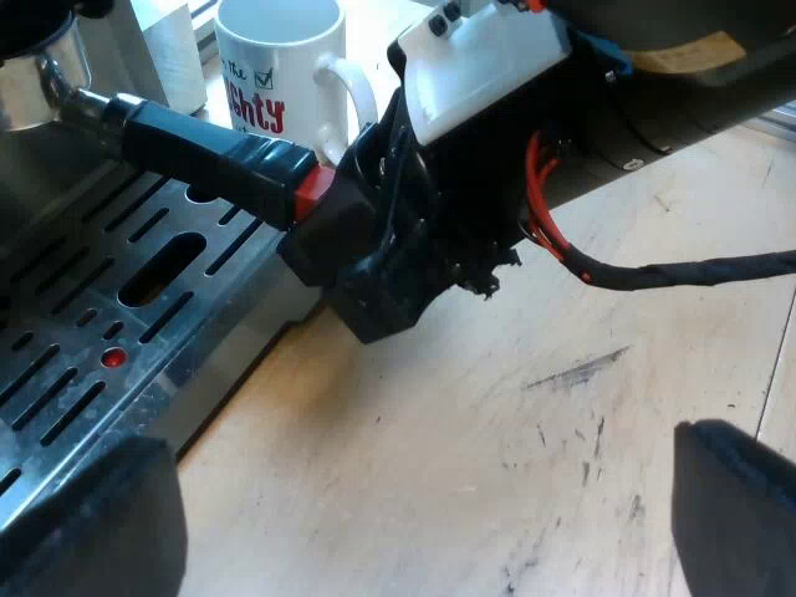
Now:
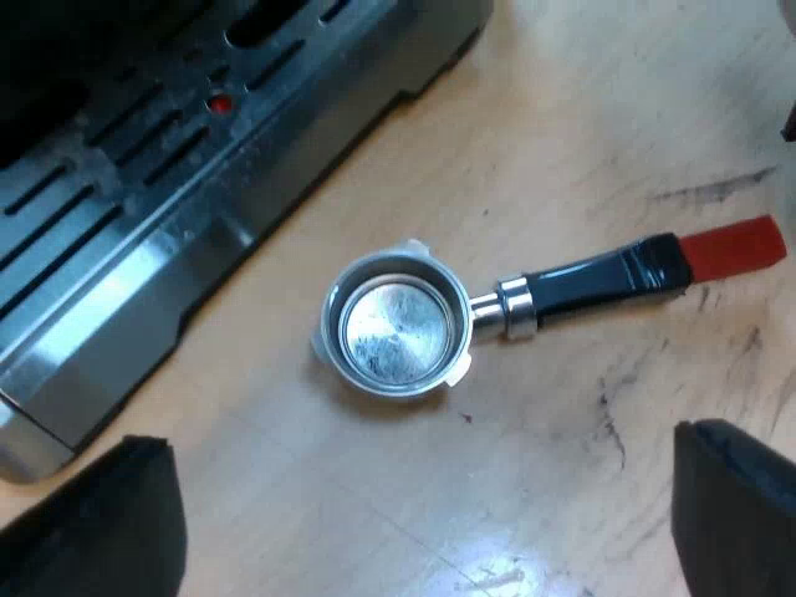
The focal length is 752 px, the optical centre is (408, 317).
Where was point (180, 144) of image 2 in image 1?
[76, 402]
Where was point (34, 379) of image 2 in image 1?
out of view
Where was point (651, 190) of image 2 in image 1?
[523, 379]
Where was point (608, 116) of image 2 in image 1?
[477, 318]
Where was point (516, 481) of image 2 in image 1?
out of view
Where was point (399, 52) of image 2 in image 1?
[280, 290]
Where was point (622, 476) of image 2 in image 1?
out of view
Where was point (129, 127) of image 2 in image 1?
[27, 392]
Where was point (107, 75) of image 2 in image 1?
[5, 346]
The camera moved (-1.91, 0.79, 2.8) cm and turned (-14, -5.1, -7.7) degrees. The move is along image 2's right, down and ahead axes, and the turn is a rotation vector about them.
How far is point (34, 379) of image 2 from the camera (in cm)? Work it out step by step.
Same point in image 1: out of view, so can't triangulate
Estimated depth ≈ 26.6 cm
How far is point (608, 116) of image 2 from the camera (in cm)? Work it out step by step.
Same point in image 1: (477, 318)
Lens distortion: small
With the camera's turn undone = (477, 318) rotated by (14, 5.1, 7.7) degrees = (560, 144)
Disparity in x = 560 - 608 = -48 px
Pixels from centre = 560 - 408 = 152 px
Depth = (focal length · move right - pixels from centre · move ahead) / disparity = (752 · (-1.91) - 152 · 2.8) / (-48) = (-1436.32 - 425.6) / (-48) = -1861.92 / (-48) = 38.8 cm
